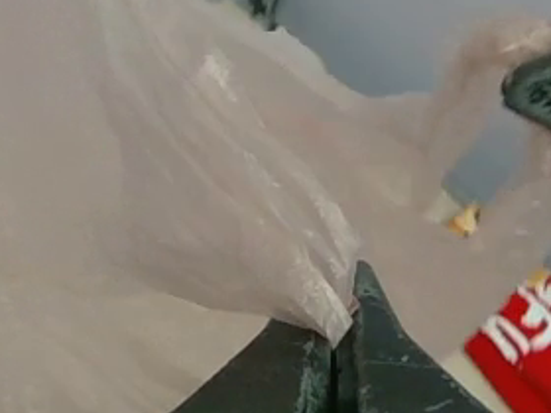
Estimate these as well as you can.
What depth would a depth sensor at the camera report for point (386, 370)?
~9.9 cm
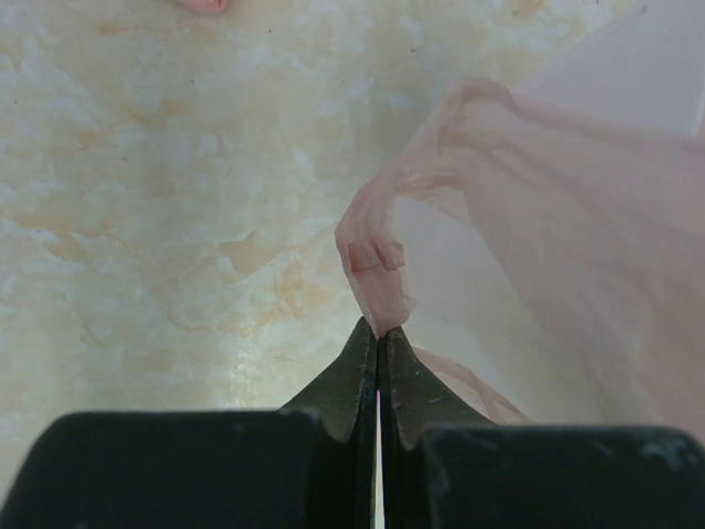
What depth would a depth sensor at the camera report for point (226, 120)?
~33.7 cm
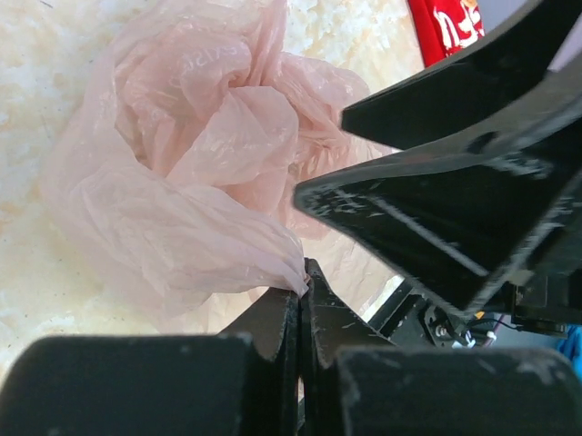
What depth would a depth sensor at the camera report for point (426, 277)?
~14.4 cm
